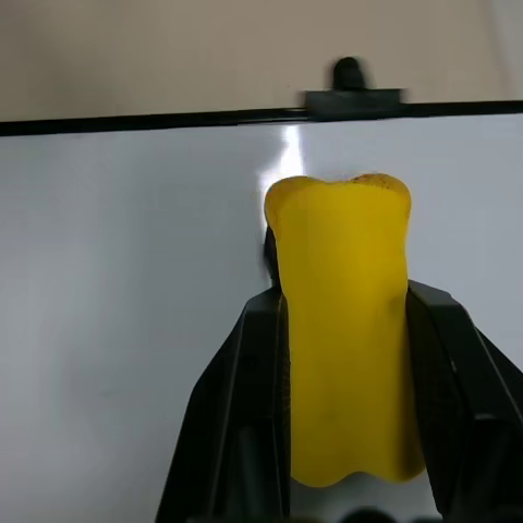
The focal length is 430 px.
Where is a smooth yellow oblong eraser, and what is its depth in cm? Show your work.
Location: (340, 231)
Edge pixels: (336, 182), (351, 472)
Span in the image = sqrt((351 - 336)^2 + (472 - 182)^2) = 290 px
Actual span: about 6.1 cm
Depth = focal length * actual span / span in the image = 430 * 6.1 / 290 = 9.0 cm
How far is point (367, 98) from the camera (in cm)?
12.6
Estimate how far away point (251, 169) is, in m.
0.12
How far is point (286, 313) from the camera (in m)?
0.09
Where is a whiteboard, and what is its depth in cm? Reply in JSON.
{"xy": [109, 245], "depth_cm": 10.8}
